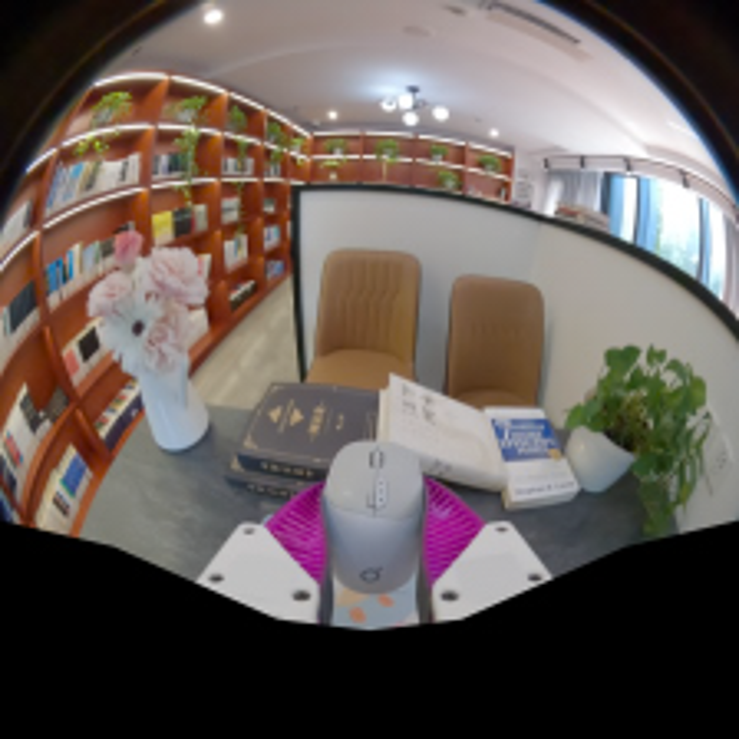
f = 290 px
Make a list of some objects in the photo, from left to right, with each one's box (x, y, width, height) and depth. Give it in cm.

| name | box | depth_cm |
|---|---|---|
| white flower vase | [139, 363, 69, 89] | 39.8 |
| pink flower | [142, 304, 49, 69] | 29.2 |
| pink flower | [148, 247, 60, 60] | 25.5 |
| black hardcover book | [238, 383, 141, 102] | 40.4 |
| brown leather chair | [307, 251, 112, 138] | 120.4 |
| green potted plant | [323, 139, 23, 19] | 330.6 |
| green potted plant | [376, 139, 23, 42] | 328.9 |
| open white book | [376, 376, 132, 116] | 39.4 |
| green potted plant | [429, 145, 20, 17] | 323.8 |
| green potted plant | [435, 168, 27, 23] | 343.7 |
| brown leather chair | [445, 277, 99, 132] | 93.5 |
| green potted plant | [478, 155, 23, 20] | 317.4 |
| blue and white book | [485, 406, 96, 102] | 39.2 |
| white flower vase | [564, 426, 69, 66] | 34.0 |

